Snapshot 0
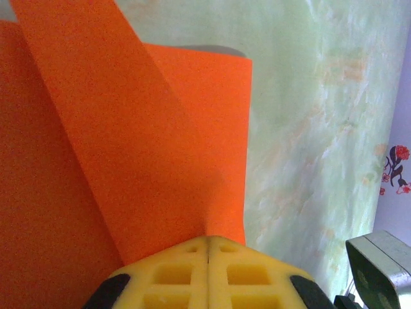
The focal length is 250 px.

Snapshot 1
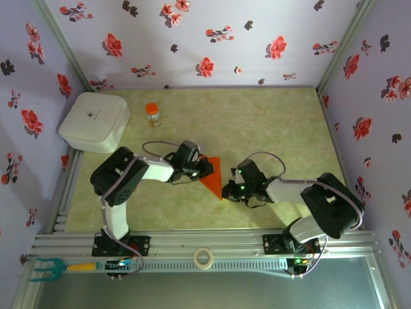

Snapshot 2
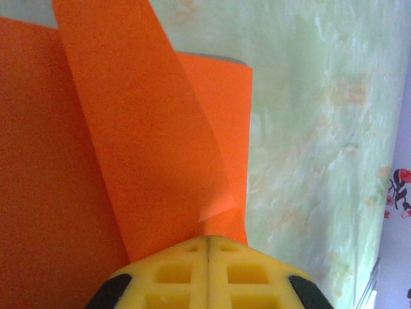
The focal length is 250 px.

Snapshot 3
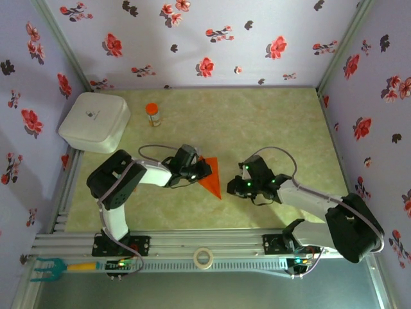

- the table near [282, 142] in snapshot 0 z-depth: 137 mm
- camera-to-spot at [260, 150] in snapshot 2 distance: 120 mm
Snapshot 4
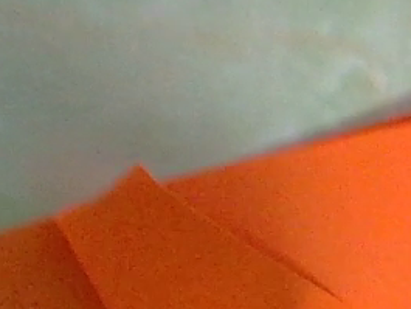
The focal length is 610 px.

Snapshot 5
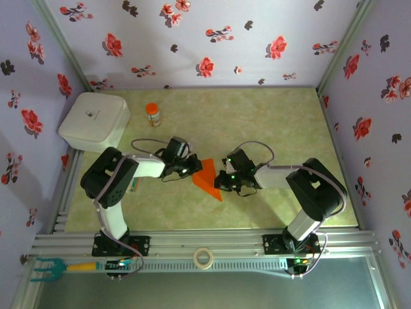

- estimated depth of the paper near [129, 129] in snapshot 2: 64 mm
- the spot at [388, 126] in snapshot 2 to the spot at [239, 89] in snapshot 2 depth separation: 307 mm
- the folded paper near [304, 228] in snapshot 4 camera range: 88 mm
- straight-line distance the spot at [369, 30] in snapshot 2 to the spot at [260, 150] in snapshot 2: 207 mm
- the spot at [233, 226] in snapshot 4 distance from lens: 82 mm
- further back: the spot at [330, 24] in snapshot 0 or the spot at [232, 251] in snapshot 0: The spot at [330, 24] in snapshot 0
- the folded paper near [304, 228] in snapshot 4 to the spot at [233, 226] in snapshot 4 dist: 13 mm
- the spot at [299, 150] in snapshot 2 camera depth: 153 mm
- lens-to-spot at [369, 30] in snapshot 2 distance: 235 mm
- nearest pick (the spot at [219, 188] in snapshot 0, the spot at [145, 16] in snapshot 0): The spot at [145, 16] in snapshot 0
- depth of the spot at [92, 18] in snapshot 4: 66 mm
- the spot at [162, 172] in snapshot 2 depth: 73 mm
